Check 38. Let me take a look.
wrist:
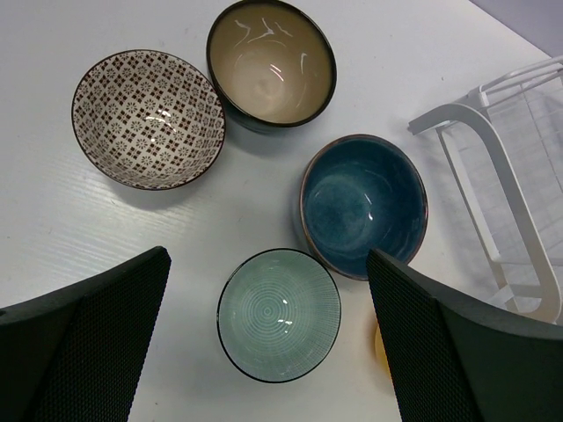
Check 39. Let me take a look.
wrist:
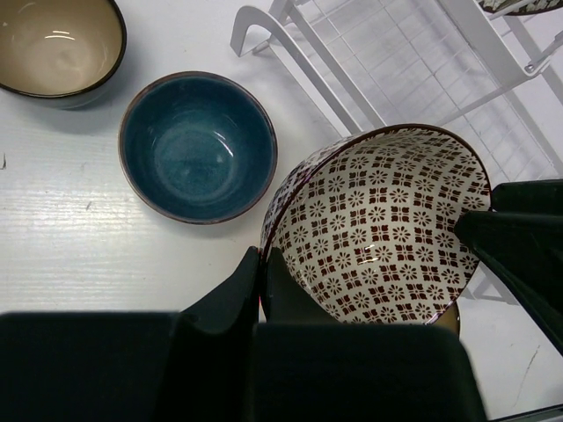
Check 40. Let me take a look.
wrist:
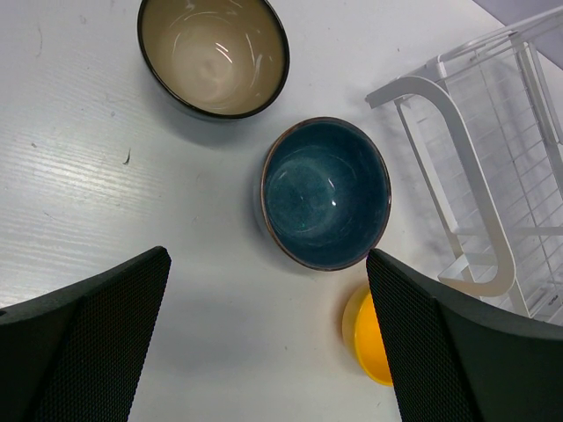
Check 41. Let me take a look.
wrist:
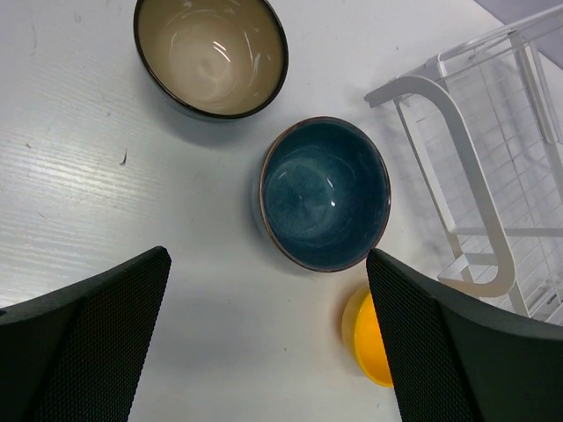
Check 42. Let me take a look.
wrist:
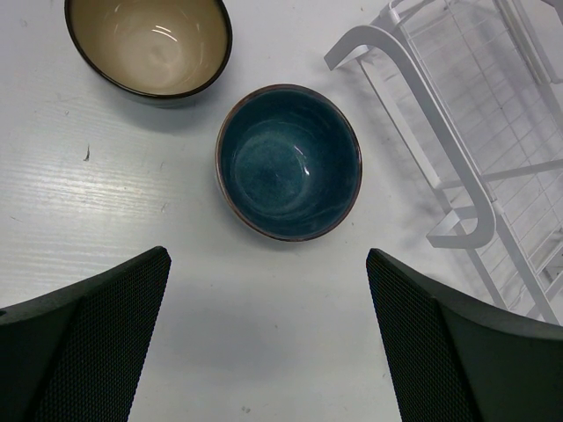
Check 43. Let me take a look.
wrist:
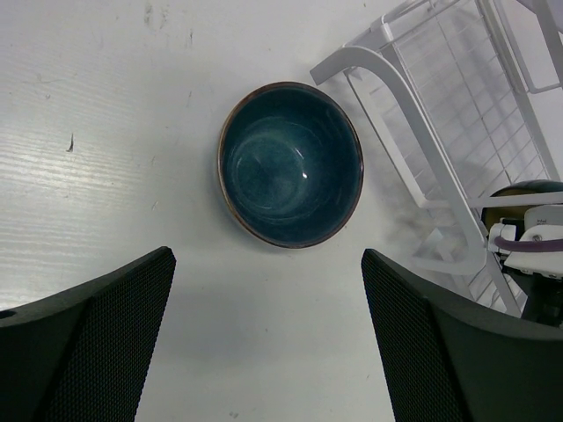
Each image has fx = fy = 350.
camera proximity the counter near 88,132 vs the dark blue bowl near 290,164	counter
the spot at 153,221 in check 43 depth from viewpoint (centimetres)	29.8
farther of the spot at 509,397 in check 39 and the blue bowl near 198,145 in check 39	spot at 509,397 in check 39
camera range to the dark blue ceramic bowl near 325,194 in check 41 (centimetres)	37.5
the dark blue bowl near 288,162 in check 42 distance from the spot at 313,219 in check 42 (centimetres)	7.1
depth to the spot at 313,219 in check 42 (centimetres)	33.2
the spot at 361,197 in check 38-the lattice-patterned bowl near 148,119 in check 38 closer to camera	lattice-patterned bowl near 148,119 in check 38
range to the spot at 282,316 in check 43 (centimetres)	35.2
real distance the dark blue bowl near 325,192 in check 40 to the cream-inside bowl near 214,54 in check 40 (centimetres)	17.8
